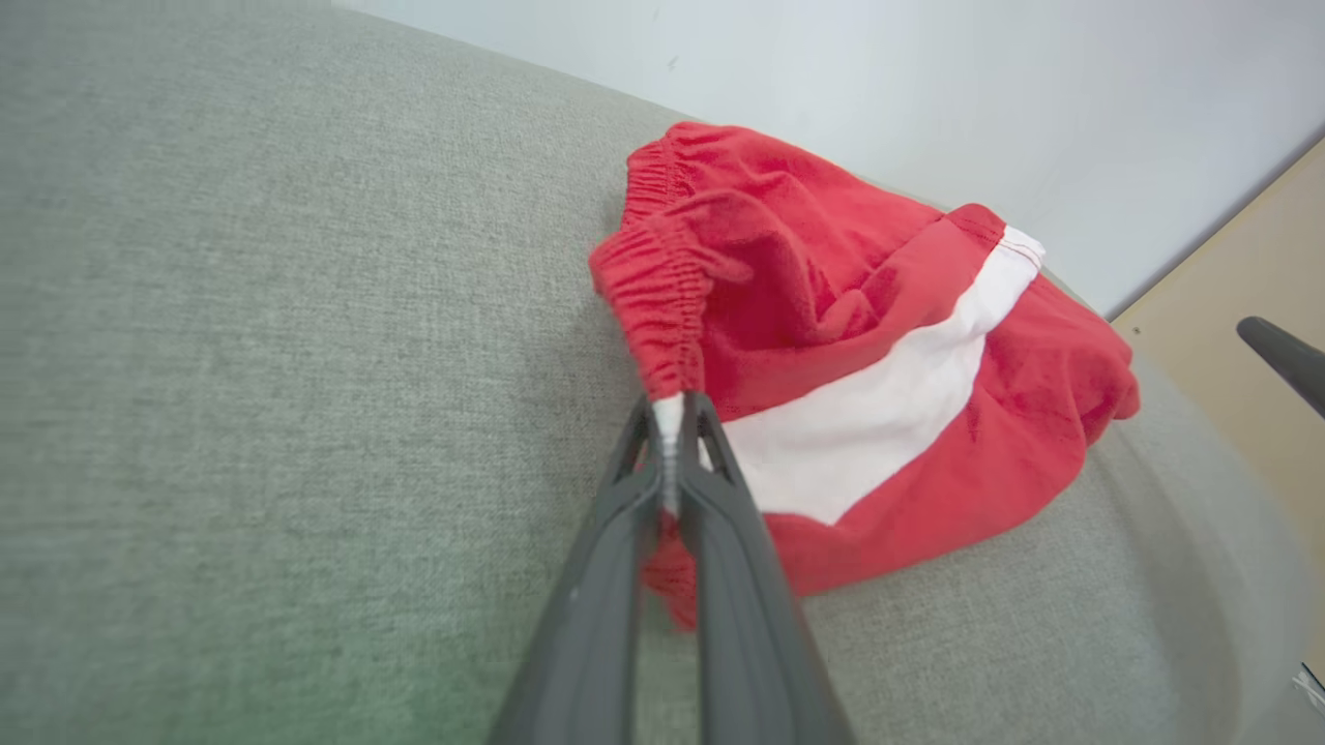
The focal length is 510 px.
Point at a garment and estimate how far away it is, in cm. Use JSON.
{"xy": [917, 384], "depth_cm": 16.8}
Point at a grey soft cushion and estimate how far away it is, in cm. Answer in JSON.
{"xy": [319, 386], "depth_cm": 11.0}
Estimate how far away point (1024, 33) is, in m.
0.572
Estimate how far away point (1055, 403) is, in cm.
18.9
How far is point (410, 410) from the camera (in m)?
0.116
